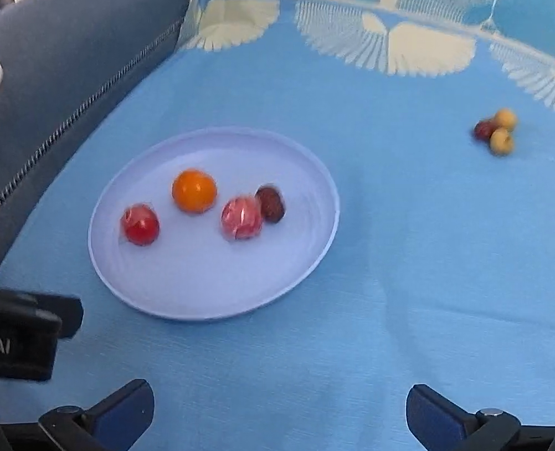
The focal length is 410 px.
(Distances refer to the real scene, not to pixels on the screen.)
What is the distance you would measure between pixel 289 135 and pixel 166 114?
14.6 cm

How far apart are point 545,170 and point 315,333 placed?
1.037 feet

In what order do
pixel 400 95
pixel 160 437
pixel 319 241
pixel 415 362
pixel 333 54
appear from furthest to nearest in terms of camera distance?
1. pixel 333 54
2. pixel 400 95
3. pixel 319 241
4. pixel 415 362
5. pixel 160 437

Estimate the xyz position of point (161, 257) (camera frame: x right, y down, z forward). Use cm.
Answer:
(-9.2, 2.4, 32.0)

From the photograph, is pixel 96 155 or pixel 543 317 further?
pixel 96 155

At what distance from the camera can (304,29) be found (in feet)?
1.907

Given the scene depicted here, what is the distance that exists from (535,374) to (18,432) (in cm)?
30.3

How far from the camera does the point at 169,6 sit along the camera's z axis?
54.6cm

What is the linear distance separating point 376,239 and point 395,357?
103 millimetres

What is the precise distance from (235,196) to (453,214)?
0.619 ft

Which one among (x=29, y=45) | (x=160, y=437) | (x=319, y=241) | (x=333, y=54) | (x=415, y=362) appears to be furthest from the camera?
(x=333, y=54)

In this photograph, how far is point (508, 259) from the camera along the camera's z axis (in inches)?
12.13

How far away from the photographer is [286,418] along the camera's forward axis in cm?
23.6

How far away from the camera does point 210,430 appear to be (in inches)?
9.20

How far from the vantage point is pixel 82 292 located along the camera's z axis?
0.983ft

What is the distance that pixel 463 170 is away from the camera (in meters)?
0.379

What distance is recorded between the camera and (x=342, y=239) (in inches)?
12.89

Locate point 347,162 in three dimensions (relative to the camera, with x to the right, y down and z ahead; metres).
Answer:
(0.067, -0.061, 0.392)

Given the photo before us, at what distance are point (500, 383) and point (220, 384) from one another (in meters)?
0.193

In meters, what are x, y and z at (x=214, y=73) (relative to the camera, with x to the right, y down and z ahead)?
(-0.082, -0.202, 0.517)

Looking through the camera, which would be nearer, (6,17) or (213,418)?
(213,418)

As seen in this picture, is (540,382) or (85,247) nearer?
(540,382)

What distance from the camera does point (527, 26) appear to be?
50.8 centimetres
